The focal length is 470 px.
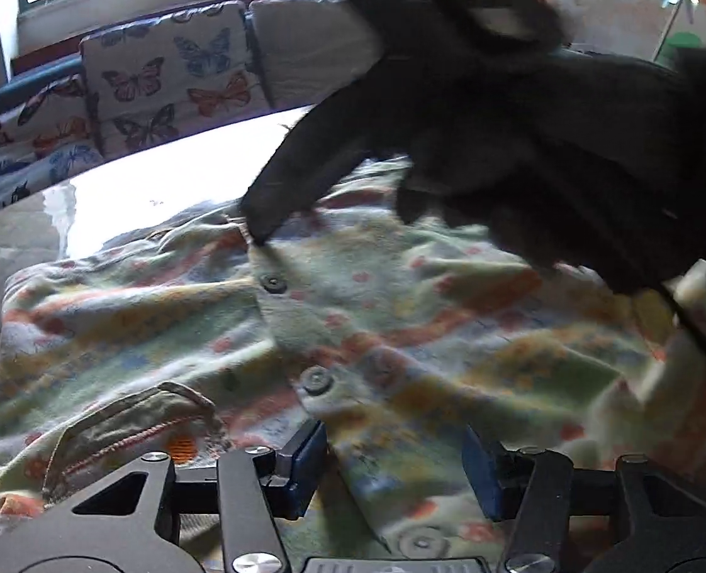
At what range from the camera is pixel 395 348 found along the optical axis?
0.201m

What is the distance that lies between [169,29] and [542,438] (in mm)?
1686

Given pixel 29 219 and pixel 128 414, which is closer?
pixel 128 414

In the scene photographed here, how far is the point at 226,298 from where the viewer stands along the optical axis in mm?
236

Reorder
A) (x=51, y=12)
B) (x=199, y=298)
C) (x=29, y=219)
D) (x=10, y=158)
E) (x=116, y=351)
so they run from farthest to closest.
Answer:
(x=51, y=12) > (x=10, y=158) > (x=29, y=219) > (x=199, y=298) > (x=116, y=351)

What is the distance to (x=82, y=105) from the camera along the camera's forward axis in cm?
131.4

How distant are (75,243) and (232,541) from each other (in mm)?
324

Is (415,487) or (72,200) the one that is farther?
(72,200)

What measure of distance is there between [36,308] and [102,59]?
149.5 cm

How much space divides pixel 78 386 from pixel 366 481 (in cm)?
14.6

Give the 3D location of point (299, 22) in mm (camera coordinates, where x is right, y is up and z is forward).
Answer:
(-221, 995, 1559)

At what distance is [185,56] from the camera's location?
1.403m

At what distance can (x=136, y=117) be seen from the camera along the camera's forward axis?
1400 mm

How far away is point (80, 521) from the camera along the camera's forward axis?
6.4cm

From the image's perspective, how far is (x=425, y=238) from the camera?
270 mm

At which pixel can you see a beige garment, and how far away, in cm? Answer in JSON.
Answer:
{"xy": [140, 430], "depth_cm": 16.9}

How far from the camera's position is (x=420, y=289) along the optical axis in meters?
0.235

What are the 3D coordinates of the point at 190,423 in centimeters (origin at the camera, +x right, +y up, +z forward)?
(-6.6, -5.3, 17.3)
